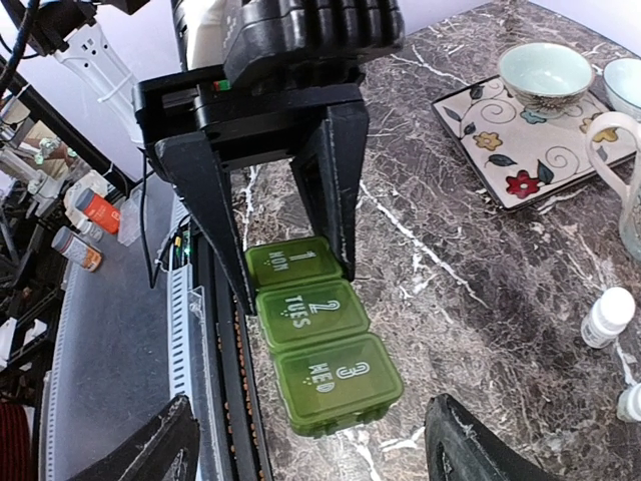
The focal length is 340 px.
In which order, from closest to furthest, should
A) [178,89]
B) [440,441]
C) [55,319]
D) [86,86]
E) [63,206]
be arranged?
[440,441] < [178,89] < [86,86] < [55,319] < [63,206]

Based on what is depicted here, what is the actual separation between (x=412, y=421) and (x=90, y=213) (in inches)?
26.81

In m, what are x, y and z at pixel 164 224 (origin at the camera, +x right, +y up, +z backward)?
(-0.263, 0.029, -0.579)

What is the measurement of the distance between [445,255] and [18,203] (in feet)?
12.81

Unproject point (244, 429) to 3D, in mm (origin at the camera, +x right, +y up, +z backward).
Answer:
(-68, -194, -314)

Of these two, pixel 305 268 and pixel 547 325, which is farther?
pixel 547 325

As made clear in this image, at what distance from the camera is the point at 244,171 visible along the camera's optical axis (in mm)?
555

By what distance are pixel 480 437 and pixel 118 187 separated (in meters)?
0.84

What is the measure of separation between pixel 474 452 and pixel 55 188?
145.5 centimetres

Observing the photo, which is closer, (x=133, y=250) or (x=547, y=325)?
(x=547, y=325)

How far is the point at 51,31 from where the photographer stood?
0.26 metres

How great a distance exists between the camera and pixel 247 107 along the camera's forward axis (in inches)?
4.85

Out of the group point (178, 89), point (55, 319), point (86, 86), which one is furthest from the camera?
point (55, 319)

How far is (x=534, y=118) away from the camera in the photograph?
34.3cm

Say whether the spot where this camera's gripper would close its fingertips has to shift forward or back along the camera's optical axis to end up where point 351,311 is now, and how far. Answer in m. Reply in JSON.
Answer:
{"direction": "forward", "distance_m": 0.037}

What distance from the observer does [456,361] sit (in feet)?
0.87

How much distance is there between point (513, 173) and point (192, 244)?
0.45 metres

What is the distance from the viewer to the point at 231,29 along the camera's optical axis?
0.210 feet

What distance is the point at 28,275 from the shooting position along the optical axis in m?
2.21

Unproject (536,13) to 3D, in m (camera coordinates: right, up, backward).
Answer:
(0.436, 0.440, -0.463)

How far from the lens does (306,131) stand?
0.506 feet

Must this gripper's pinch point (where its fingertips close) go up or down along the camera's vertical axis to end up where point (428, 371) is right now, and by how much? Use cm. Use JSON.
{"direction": "down", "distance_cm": 6.1}

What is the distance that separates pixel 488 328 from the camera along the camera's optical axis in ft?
0.88

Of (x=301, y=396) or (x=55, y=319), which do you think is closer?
(x=301, y=396)

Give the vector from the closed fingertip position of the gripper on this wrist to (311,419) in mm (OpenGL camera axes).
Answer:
(0, -2, -1)

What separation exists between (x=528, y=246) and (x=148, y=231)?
0.60 m

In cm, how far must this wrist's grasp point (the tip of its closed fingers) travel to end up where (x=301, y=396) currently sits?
0.8
